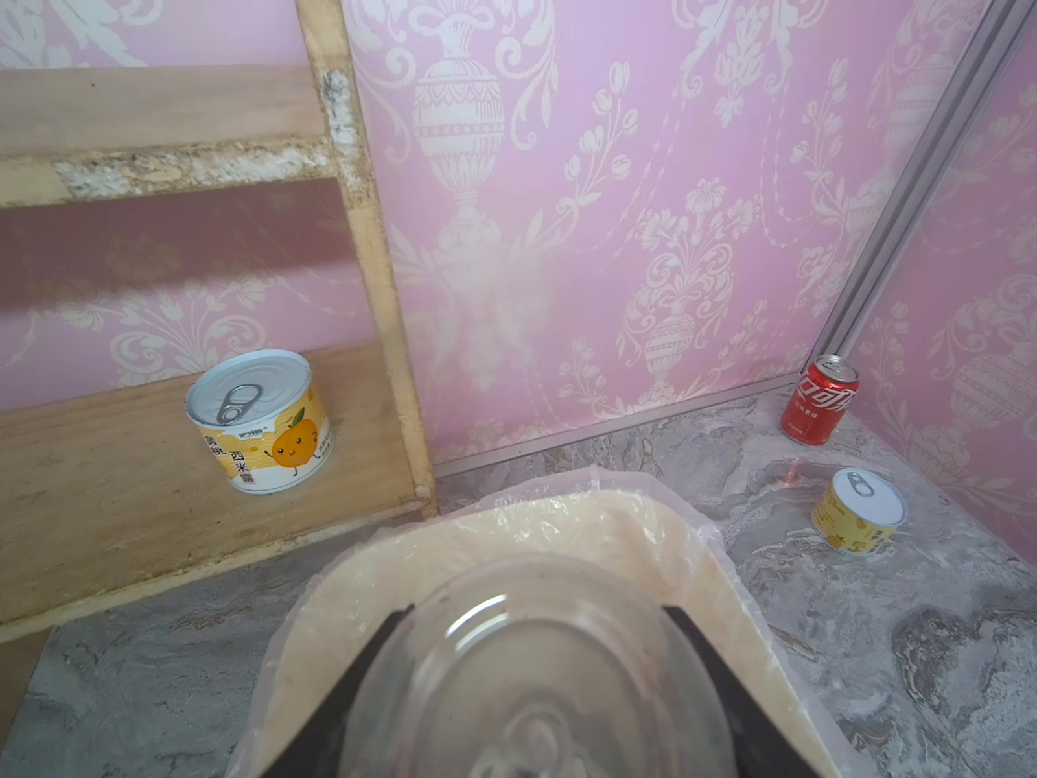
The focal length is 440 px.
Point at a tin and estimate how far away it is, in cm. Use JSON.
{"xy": [255, 412], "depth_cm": 27.6}
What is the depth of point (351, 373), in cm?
40.0
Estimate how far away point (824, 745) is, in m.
0.164
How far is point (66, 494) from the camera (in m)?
0.300
